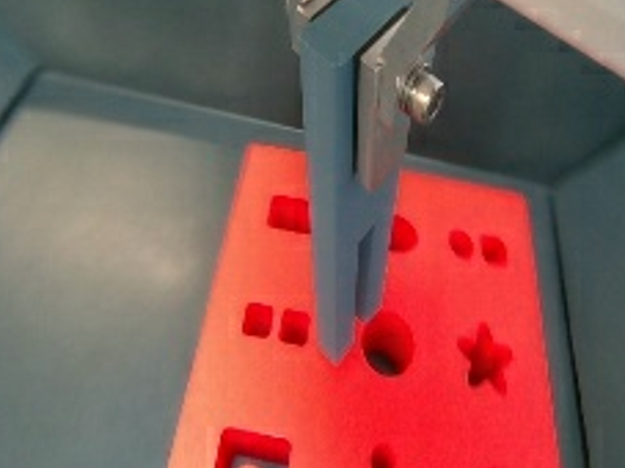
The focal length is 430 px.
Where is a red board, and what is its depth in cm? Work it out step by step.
Pixel: (430, 452)
Opposite edges: (200, 355), (550, 413)
Size in the image = √((550 - 200)² + (413 - 355)²) = 355 px
Actual size ≈ 22.5 cm
Depth = focal length × actual size / size in the image = 430 × 22.5 / 355 = 27.3 cm
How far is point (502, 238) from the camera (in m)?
0.331
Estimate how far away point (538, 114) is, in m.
0.384
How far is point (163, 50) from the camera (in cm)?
40.7
